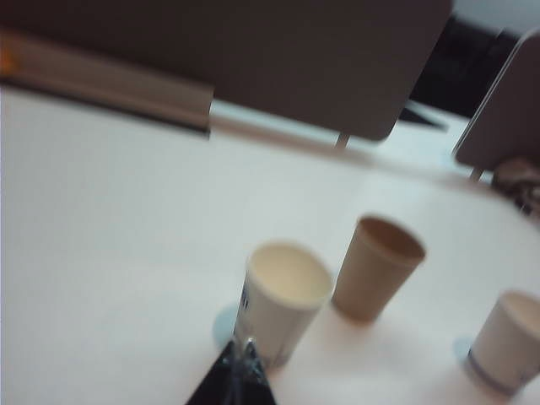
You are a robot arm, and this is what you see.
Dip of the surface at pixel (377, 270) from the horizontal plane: 83°
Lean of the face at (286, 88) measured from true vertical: 3°
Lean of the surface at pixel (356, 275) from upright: 7°
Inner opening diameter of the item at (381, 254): 6.8cm
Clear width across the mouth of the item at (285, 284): 6.7cm
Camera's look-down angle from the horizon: 29°
